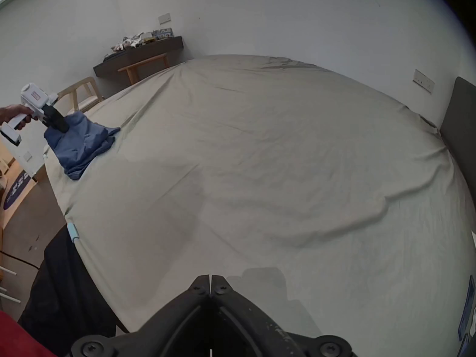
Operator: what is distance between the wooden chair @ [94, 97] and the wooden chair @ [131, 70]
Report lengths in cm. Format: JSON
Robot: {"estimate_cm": 48.0}
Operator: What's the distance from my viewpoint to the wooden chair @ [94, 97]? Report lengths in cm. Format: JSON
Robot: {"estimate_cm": 113.3}
